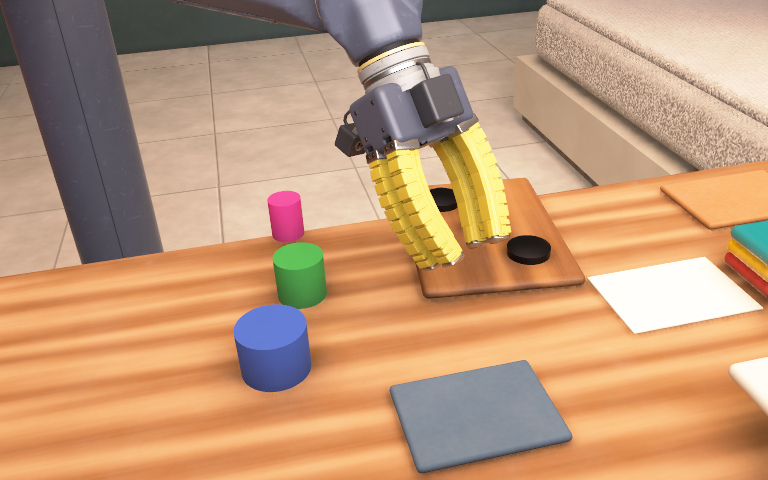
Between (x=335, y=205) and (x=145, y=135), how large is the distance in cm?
106.9

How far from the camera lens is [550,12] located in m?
2.66

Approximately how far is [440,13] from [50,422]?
13.368 feet

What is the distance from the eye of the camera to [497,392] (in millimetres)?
570

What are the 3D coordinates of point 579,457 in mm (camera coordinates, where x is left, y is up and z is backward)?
(-142, -158, -521)

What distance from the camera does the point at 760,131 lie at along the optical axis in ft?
5.52

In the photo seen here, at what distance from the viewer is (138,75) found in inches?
145.22

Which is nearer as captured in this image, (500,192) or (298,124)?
(500,192)

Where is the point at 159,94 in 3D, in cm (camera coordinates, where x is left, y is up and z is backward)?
(107.1, 69.4, -343.1)

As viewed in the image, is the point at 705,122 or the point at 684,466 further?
the point at 705,122

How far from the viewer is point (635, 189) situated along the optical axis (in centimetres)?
86.3

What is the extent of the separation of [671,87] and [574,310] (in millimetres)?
1526

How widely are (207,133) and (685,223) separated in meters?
2.49

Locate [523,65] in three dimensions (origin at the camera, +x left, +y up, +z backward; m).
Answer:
(-0.546, 0.683, -2.814)

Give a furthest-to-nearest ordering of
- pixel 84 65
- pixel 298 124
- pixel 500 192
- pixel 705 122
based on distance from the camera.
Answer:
1. pixel 298 124
2. pixel 705 122
3. pixel 84 65
4. pixel 500 192

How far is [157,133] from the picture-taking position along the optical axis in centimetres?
302.1

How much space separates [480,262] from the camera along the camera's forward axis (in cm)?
72.1

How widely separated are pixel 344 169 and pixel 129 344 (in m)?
2.03

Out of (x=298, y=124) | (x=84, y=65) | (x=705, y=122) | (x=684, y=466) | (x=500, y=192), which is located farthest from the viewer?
(x=298, y=124)

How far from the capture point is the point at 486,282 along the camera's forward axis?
692mm

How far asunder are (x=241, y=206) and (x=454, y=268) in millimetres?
1821

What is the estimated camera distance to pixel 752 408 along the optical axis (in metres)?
0.56
